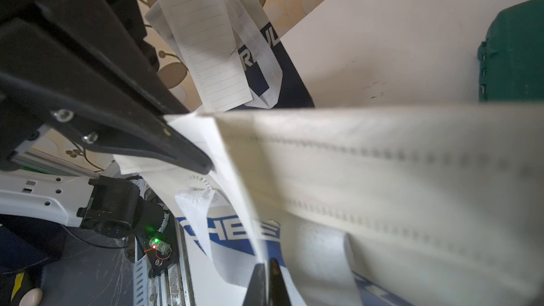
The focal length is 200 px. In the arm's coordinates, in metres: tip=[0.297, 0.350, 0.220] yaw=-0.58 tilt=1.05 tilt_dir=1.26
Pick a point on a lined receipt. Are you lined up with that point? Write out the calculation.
Lined receipt: pixel (192, 4)
Spot straight below the gripper: (332, 280)
Gap right in the image ≈ -0.073 m
Gap up in the image ≈ 0.243 m
Image right, in the arm's axes = (cos(yaw), sin(yaw)) = (cos(-0.58), sin(-0.58)) = (0.836, -0.548)
Image up, in the arm's axes = (-sin(yaw), cos(yaw)) = (0.548, 0.836)
Move = gap right × image right + gap up × image up = -0.073 × (0.836, -0.548) + 0.243 × (0.548, 0.836) = (0.072, 0.243) m
Target = tip + move = (0.297, 0.350) + (0.072, 0.243) = (0.369, 0.593) m
Distance to move = √(0.072² + 0.243²) = 0.253 m
Lined up (within 0.02 m)? 0.253 ≥ 0.02, so no
